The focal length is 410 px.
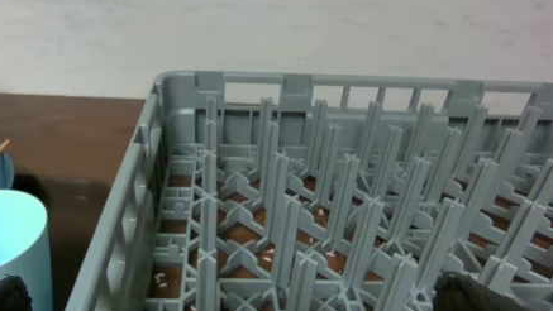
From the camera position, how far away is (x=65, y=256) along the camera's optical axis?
12.30 inches

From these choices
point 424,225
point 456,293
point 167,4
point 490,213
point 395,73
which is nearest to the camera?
point 456,293

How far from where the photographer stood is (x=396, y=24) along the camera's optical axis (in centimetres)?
57.4

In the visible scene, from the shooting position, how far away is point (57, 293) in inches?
11.02

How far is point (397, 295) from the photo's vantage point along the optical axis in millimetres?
243

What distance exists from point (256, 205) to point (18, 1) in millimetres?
438

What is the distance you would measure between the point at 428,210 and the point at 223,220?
19.3 centimetres

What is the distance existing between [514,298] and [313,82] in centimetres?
25.0

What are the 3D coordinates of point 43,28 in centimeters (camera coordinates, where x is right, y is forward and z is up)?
(-32.5, 53.6, 17.8)

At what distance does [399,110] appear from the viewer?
18.03 inches

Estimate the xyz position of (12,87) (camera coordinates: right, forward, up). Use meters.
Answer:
(-0.398, 0.571, 0.103)

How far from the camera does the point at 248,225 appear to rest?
35.9 centimetres

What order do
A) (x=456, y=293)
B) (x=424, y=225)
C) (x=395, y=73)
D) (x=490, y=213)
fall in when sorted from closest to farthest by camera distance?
(x=456, y=293)
(x=424, y=225)
(x=490, y=213)
(x=395, y=73)

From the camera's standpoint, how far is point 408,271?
23.8 cm

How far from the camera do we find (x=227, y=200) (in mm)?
400

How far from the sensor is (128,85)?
0.585 meters

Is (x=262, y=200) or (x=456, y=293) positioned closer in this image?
(x=456, y=293)

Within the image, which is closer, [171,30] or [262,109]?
[262,109]

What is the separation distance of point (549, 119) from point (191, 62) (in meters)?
0.436

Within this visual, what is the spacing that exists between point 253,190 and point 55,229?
18.5 cm

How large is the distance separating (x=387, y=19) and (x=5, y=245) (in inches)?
20.28

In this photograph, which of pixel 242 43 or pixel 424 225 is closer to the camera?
pixel 424 225

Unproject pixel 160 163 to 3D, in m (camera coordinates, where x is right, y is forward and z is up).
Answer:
(-0.110, 0.376, -0.008)
